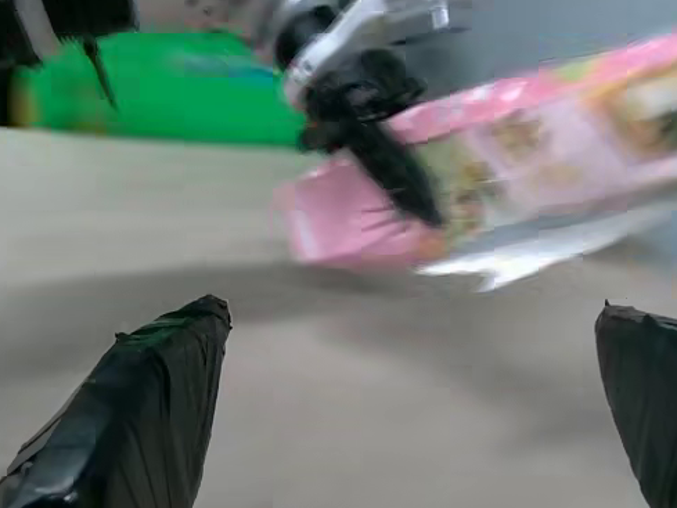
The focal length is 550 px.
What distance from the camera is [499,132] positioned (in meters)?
0.294

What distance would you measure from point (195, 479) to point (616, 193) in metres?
0.270

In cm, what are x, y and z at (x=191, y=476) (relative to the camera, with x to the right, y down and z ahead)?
(-2.2, 3.4, 8.2)

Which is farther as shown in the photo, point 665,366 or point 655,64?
point 655,64

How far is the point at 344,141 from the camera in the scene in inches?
12.37

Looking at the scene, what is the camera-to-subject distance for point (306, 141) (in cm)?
33.5

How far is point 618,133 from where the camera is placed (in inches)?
10.76

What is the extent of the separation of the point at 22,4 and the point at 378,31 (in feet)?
0.583

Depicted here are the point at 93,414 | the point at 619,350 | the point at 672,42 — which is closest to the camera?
the point at 93,414

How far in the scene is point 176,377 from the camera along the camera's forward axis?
0.250ft

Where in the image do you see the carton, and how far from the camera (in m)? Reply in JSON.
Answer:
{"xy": [540, 168], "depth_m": 0.292}

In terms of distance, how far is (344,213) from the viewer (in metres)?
0.348

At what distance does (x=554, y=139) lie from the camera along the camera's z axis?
285 mm

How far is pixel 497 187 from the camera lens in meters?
0.304

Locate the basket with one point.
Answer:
[152, 82]

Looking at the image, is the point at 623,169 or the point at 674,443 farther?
the point at 623,169

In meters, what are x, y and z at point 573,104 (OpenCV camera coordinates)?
(0.121, -0.077, 0.278)

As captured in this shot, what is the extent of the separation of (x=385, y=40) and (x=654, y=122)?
0.150m

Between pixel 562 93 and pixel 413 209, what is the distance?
0.099 m
